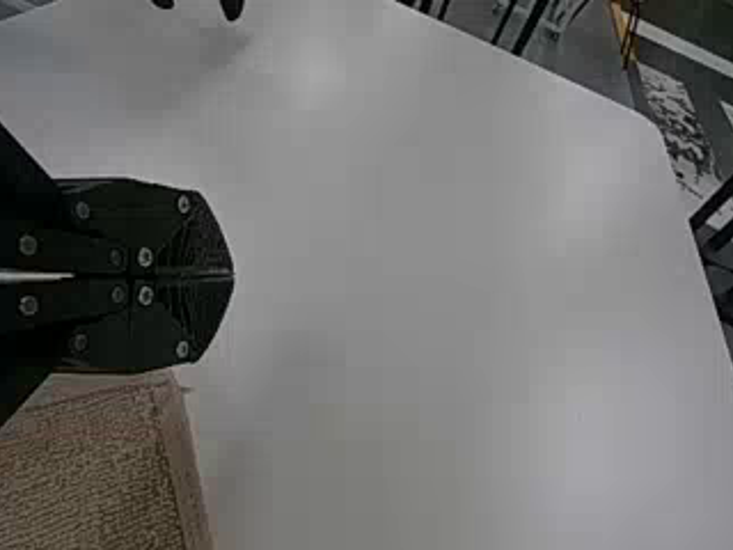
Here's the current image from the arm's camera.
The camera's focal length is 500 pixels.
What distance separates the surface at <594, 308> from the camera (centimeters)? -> The surface at <594, 308> sits about 35.1 centimeters away.
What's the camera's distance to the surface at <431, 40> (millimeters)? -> It's 588 millimeters away.
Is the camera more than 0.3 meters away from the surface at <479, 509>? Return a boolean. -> false
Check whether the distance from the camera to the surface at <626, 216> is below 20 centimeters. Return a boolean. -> false
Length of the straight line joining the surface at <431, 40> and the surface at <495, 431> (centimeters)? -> Roughly 48.9 centimeters in a straight line.
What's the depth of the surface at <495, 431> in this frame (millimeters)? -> Its depth is about 262 millimeters.
